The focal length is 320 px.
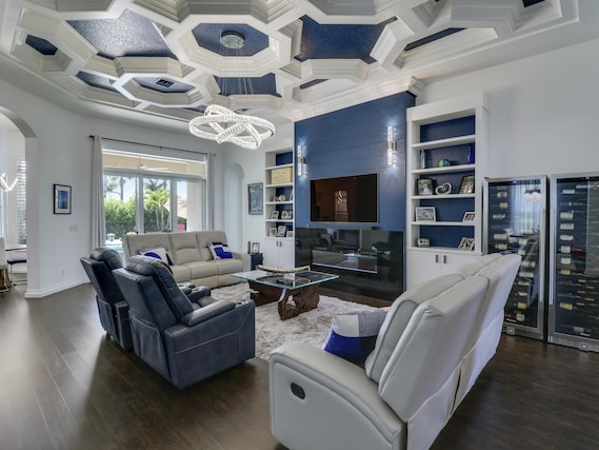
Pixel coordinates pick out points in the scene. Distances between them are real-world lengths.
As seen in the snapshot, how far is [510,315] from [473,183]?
1.71 m

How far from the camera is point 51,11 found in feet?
9.50

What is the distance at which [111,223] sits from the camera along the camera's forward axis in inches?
264

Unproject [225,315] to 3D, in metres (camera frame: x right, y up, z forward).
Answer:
(-0.60, -0.74, 2.58)

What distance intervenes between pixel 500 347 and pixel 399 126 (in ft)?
10.6

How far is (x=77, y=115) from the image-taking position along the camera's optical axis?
5967mm

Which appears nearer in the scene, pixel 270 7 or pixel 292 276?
pixel 270 7

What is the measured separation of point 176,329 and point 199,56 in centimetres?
337

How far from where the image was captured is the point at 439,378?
1560mm

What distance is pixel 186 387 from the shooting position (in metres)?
2.43

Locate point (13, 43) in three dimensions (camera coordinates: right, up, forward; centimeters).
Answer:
(-323, 204, 348)

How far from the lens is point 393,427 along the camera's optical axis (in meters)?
1.33

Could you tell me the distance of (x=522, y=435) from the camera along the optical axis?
1990 mm

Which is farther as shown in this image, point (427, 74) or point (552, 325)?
point (427, 74)

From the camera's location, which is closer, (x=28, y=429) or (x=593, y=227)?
(x=28, y=429)

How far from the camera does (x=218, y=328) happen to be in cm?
252

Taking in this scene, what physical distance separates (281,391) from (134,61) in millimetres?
4545

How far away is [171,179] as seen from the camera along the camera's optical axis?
7.62 meters

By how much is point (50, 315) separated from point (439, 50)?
606 cm

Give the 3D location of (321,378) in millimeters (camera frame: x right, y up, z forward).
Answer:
(100, -718, 1503)

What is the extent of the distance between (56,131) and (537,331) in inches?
301

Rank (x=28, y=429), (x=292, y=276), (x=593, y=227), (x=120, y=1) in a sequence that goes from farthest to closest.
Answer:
(x=292, y=276)
(x=593, y=227)
(x=120, y=1)
(x=28, y=429)

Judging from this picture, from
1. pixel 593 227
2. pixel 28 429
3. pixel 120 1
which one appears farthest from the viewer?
pixel 593 227
